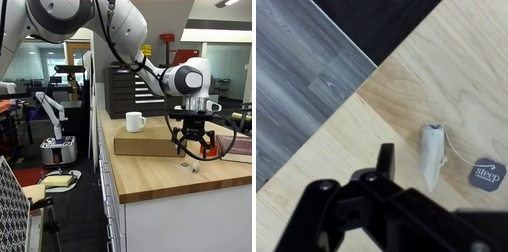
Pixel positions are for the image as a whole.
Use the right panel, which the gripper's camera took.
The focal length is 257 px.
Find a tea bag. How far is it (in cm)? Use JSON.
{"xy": [432, 154], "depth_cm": 19.4}
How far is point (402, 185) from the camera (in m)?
0.23
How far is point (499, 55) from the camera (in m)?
0.20
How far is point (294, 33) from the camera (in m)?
1.05
